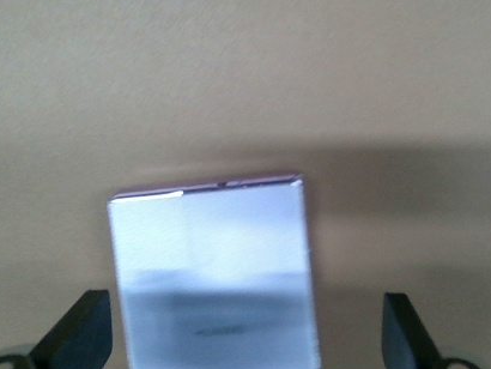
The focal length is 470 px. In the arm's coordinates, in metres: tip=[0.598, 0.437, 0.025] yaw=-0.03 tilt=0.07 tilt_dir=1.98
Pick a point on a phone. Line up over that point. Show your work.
Phone: at (213, 259)
Where the gripper would land: (253, 294)
Error right in the picture ≈ -0.014 m
Error up in the picture ≈ 0.014 m
Picture right, in the arm's axes = (cos(yaw), sin(yaw)) = (cos(-0.03), sin(-0.03)) = (1.000, -0.030)
Picture up, in the arm's axes = (-sin(yaw), cos(yaw)) = (0.030, 1.000)
Move = error right * picture right + error up * picture up = -0.014 * (1.000, -0.030) + 0.014 * (0.030, 1.000) = (-0.014, 0.014) m
New position = tip + move = (0.598, 0.437) + (-0.014, 0.014) = (0.584, 0.451) m
Length of the move = sqrt((-0.014)^2 + 0.014^2) = 0.01980 m
Already lined up (within 0.02 m)? 0.01980 < 0.02, so yes
